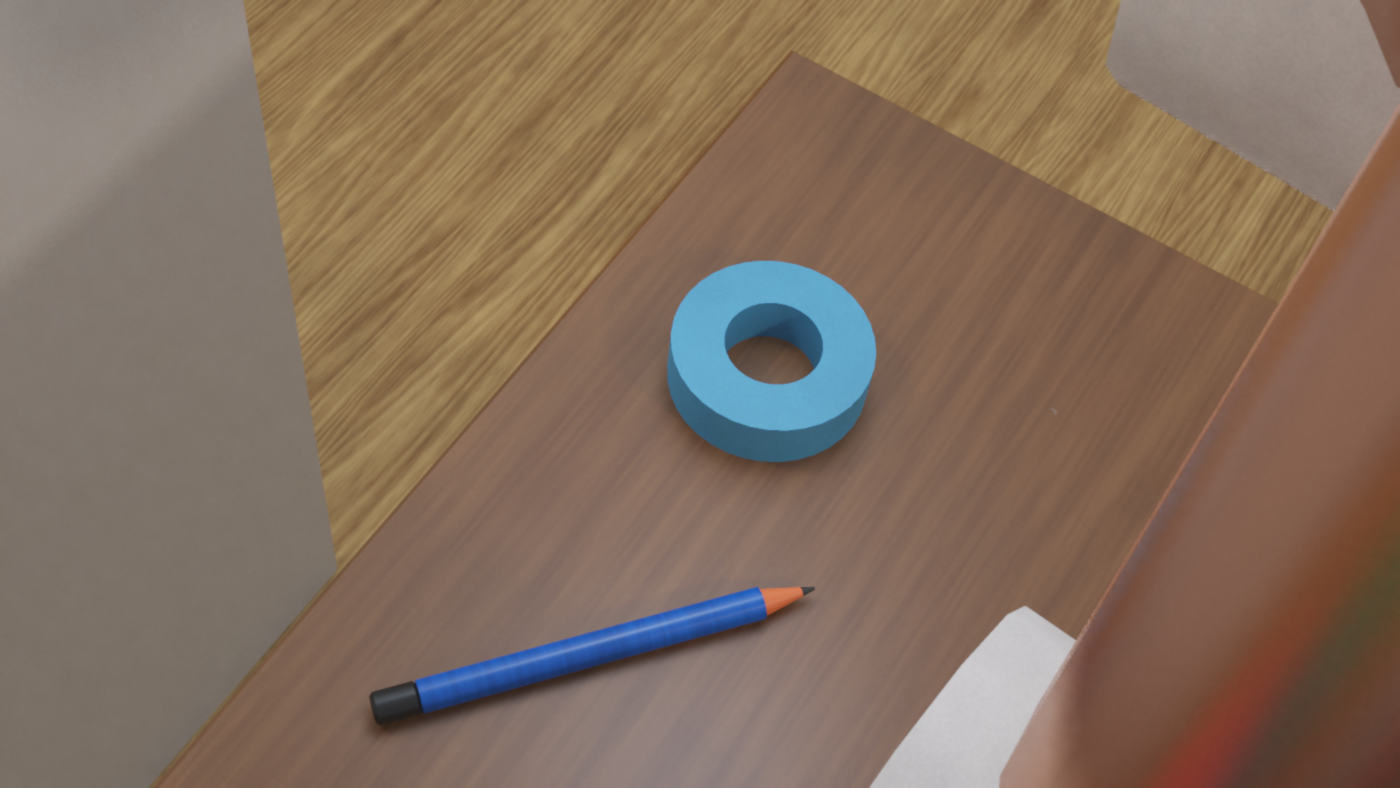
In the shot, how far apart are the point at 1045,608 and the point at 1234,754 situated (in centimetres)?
31.1

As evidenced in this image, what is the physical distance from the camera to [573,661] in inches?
21.93

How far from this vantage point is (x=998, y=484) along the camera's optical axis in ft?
2.009

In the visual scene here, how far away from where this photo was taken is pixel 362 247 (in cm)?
157.2

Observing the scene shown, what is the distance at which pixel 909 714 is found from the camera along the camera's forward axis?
0.566m

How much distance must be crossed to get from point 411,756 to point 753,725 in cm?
9.9

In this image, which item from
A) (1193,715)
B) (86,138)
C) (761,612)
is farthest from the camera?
(86,138)

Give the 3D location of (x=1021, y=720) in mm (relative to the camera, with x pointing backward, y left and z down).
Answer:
(-358, -60, 61)

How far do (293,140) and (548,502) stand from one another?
3.622 feet

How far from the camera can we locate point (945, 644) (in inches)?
22.81

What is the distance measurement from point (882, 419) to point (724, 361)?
57mm

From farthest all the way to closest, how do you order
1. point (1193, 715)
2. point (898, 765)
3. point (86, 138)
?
point (86, 138)
point (898, 765)
point (1193, 715)

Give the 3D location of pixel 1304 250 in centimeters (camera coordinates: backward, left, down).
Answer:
(-165.1, -52.3, -12.4)

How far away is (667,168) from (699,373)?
1058mm

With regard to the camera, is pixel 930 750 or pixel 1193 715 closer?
pixel 1193 715

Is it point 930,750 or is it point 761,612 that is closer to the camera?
point 930,750

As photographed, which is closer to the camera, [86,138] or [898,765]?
[898,765]

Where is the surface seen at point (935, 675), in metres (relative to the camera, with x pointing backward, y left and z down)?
(-0.573, -0.071, 0.085)

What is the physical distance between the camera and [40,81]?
0.818m

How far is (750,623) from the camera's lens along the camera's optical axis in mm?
578

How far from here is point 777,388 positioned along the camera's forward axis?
1.977ft

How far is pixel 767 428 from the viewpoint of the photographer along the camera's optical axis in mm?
594

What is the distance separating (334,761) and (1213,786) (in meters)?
0.319
